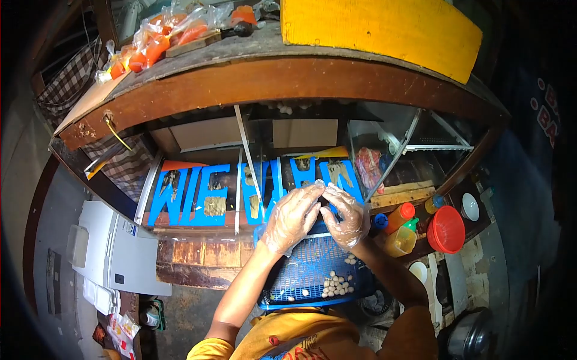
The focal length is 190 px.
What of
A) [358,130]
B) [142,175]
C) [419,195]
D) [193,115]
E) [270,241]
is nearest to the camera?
[270,241]

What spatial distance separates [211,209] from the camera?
23.78 inches

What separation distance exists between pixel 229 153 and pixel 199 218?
0.331 metres

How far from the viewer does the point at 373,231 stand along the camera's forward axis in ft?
2.050

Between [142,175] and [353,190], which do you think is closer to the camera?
[353,190]

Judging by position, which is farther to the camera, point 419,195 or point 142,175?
point 142,175

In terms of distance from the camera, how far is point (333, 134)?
74.0 centimetres

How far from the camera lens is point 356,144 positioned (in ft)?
2.554

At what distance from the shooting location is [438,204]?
0.547 meters

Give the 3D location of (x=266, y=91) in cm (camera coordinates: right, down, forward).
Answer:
(-2.3, -11.5, 22.8)

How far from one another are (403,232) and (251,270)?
575 millimetres

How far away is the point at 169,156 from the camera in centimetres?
78.4

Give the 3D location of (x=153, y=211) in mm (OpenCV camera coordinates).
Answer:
(-508, 132, 590)

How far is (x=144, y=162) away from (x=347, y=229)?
107.7cm

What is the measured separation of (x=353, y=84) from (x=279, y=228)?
0.932ft

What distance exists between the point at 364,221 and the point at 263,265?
0.229m

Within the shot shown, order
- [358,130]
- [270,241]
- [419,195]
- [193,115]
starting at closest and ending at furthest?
[270,241]
[193,115]
[419,195]
[358,130]

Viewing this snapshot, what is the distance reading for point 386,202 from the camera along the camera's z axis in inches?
24.05

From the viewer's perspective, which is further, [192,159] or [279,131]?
[192,159]

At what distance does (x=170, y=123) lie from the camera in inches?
21.11

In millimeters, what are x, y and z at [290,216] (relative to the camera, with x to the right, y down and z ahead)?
(13, 73, 341)

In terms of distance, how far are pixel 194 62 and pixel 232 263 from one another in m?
0.655

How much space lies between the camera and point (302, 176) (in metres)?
0.679
